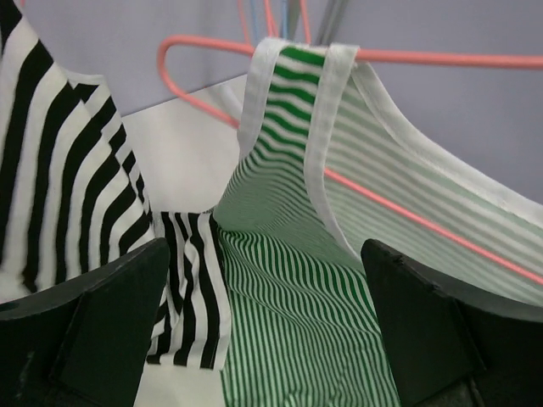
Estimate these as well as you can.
Q1. what depth is the spot at pixel [120, 383] at
(Unit: centimeters)
A1. Its depth is about 10.0cm.

Q2. How far off is the spot at pixel [128, 302] from whoever took this picture in centimeters?
A2. That's 10.5cm.

Q3. how far is it the spot at pixel [491, 24] to the spot at pixel [182, 220]
(Unit: centimeters)
A3. The distance is about 63.6cm.

